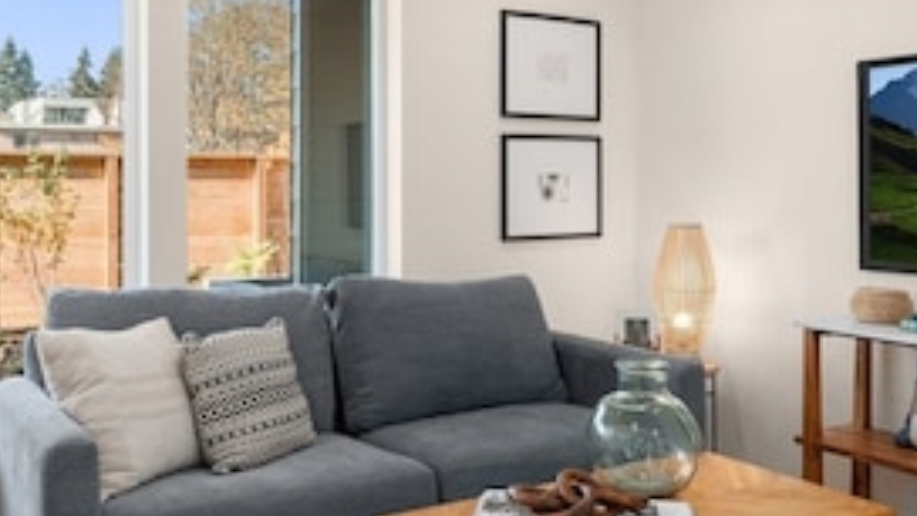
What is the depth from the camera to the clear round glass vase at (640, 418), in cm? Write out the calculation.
Edges: (647, 354), (647, 498)
Actual size across the line of sight ≈ 32.2 cm
Size in pixels = 498 - 354 = 144 px
Focal length ≈ 1040 px
Depth = focal length × actual size / size in pixels = 1040 × 32.2 / 144 = 232.6 cm
